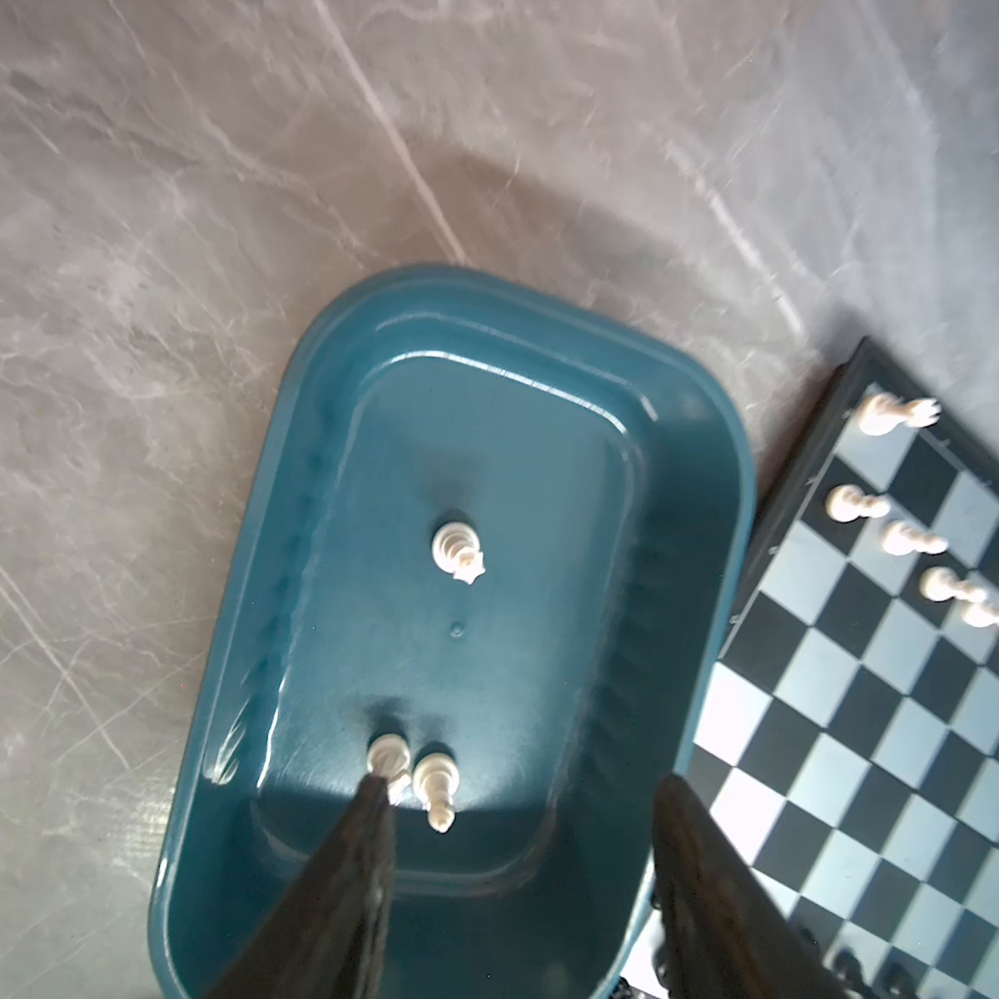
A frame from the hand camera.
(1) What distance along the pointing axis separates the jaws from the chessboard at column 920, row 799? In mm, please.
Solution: About 133 millimetres
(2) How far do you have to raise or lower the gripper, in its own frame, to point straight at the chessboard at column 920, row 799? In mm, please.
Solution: Down 183 millimetres
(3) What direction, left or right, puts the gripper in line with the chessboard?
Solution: Right
